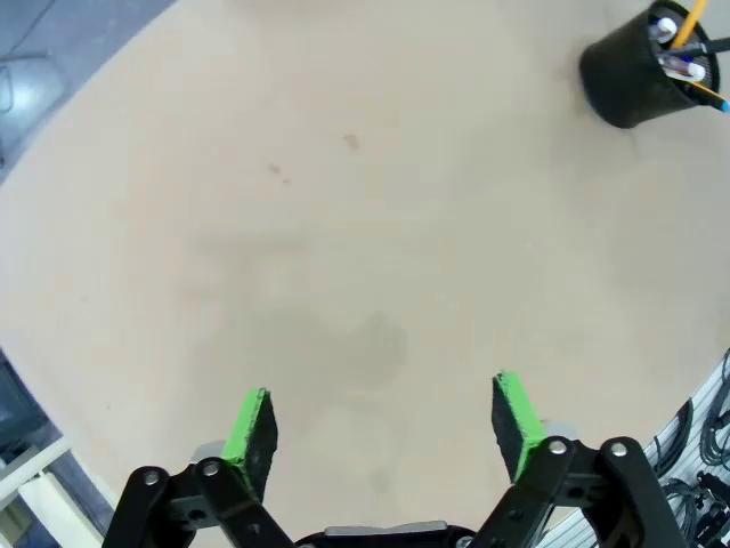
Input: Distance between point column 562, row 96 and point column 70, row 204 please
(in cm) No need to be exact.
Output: 41
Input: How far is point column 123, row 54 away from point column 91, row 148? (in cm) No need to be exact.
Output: 8
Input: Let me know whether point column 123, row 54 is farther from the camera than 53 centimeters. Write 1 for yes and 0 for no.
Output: 0
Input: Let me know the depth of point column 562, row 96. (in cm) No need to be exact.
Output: 29
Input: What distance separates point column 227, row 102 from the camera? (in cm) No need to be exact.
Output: 27
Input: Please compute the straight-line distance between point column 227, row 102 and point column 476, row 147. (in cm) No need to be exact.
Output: 19
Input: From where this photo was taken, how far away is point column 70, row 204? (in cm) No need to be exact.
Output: 27
